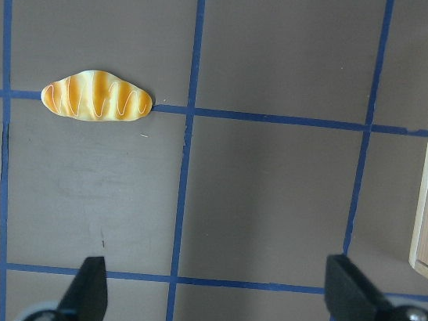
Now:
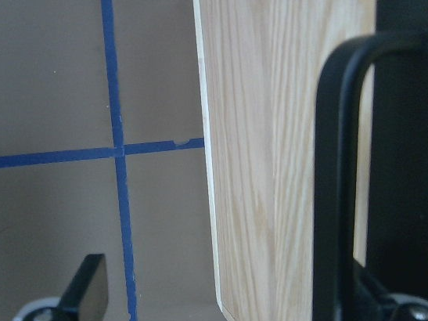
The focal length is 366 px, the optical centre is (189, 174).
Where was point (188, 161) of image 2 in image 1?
[413, 145]
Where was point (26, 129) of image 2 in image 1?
[314, 102]
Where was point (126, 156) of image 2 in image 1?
[371, 132]
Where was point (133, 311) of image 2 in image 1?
[346, 247]
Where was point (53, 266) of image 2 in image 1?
[304, 198]
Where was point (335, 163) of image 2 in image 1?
out of view
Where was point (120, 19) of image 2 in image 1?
[391, 39]
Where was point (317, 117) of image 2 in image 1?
out of view
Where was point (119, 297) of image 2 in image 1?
[339, 234]
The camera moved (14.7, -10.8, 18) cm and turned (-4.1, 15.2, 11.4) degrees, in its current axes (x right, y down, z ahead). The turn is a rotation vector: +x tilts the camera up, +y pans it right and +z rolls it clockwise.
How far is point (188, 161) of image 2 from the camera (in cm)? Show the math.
Match in image 1: (413, 145)
Lens distortion: small
Corrected for the turn = (413, 145) rotated by (4.1, -15.2, -11.4) degrees = (287, 93)
Disparity in x = 287 - 188 = 99 px
Pixels from centre = 287 - 189 = 98 px
Depth = (focal length * move right - pixels from centre * move ahead) / disparity = (366 * 14.7 - 98 * 18) / 99 = (5380.2 - 1764) / 99 = 3616.2 / 99 = 36.5 cm
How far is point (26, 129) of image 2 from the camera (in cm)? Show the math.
Match in image 1: (314, 102)
Lens distortion: small
Corrected for the turn = (314, 102) rotated by (4.1, -15.2, -11.4) degrees = (196, 65)
Disparity in x = 196 - 26 = 170 px
Pixels from centre = 196 - 189 = 7 px
Depth = (focal length * move right - pixels from centre * move ahead) / disparity = (366 * 14.7 - 7 * 18) / 170 = (5380.2 - 126) / 170 = 5254.2 / 170 = 30.9 cm
